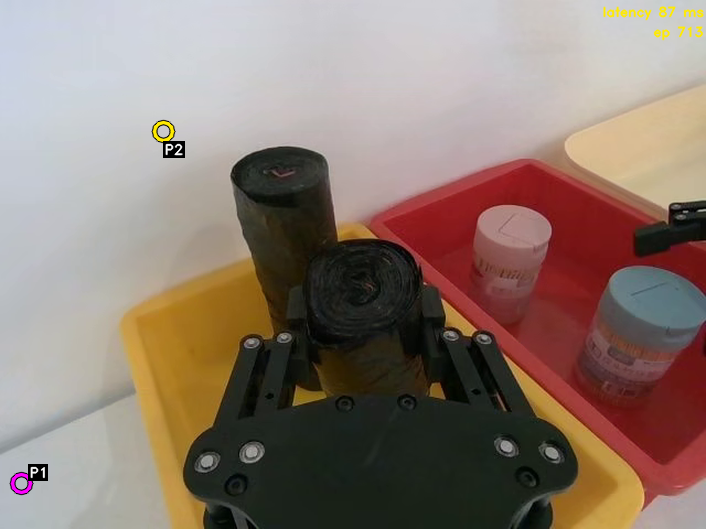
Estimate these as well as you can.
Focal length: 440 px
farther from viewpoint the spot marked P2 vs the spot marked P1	The spot marked P1
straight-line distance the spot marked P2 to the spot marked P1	23.1 centimeters
